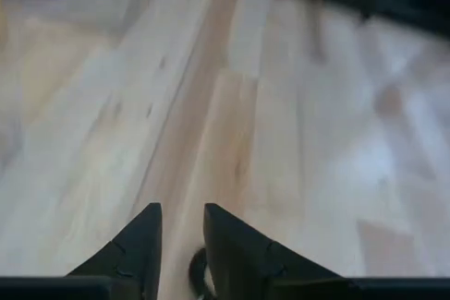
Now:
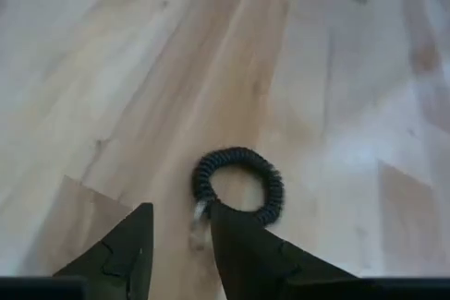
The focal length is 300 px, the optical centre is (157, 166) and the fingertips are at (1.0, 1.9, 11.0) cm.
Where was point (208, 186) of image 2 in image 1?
[203, 283]
